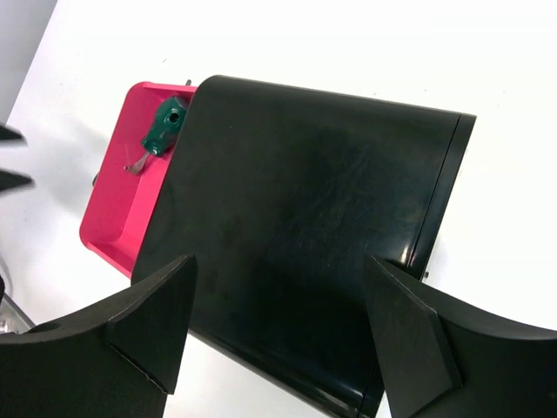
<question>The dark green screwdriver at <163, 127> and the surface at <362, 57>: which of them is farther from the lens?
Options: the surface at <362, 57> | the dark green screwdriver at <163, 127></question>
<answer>the surface at <362, 57></answer>
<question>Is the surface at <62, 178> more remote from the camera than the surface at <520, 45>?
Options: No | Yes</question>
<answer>Yes</answer>
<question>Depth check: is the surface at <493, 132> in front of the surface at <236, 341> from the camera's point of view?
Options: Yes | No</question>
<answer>No</answer>
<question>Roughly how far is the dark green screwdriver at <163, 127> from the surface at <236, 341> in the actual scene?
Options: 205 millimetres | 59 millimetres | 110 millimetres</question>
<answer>205 millimetres</answer>
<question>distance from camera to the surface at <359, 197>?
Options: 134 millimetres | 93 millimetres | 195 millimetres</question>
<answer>195 millimetres</answer>
